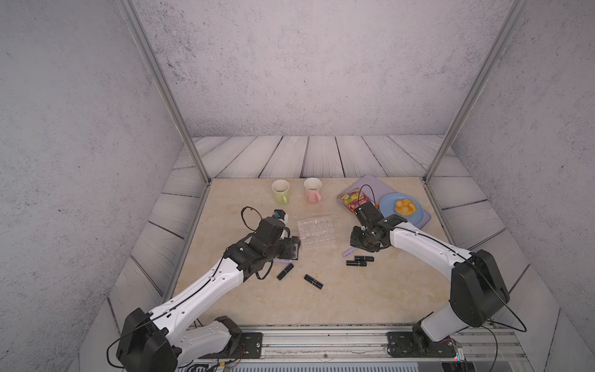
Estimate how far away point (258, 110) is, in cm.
98.8
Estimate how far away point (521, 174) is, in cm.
73.2
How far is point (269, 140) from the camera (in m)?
1.096
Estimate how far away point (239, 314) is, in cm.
81.5
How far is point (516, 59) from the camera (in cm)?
74.8
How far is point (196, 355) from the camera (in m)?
0.538
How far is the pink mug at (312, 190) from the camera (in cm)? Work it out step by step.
Physical size ~ 12.4 cm
Opposite edges: (312, 176), (312, 203)
Size in pixels = 203 - 176 = 27 px
Focal length ~ 230 px
Distance from the camera = focal length * physical size / size in pixels = 230 * 12.4 / 27 = 105.6 cm
